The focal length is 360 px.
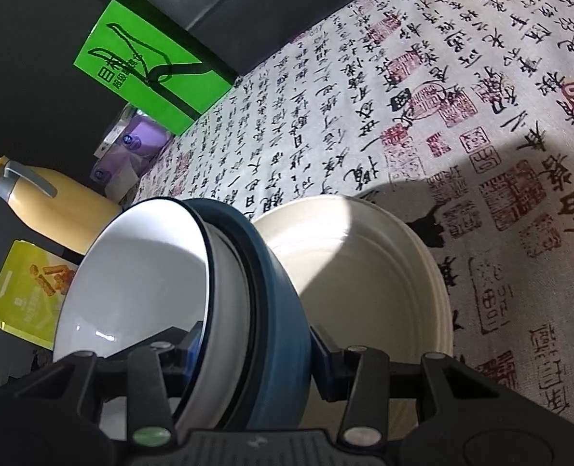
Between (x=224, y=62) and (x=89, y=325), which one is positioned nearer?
(x=89, y=325)

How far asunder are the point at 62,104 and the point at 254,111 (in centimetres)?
315.1

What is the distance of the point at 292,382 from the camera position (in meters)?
0.105

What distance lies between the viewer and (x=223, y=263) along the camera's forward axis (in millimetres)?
110

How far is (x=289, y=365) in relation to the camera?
0.104 metres

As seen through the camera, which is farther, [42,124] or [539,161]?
[42,124]

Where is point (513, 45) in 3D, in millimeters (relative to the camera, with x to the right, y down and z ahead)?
(177, -145, 207)

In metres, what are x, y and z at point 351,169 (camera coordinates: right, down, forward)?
(0.051, -0.050, 0.278)

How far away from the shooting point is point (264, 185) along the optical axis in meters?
0.358

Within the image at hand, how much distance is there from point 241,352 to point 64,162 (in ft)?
11.537

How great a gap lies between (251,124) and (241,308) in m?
0.391

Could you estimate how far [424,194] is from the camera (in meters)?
0.216

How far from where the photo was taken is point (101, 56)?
0.533 meters

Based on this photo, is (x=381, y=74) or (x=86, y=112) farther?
(x=86, y=112)

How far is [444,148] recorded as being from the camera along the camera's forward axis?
0.218 meters

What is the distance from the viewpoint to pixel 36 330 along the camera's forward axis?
0.589 metres

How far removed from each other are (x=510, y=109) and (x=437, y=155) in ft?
0.205

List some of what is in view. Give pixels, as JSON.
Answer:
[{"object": "cream bowl", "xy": [359, 265]}]
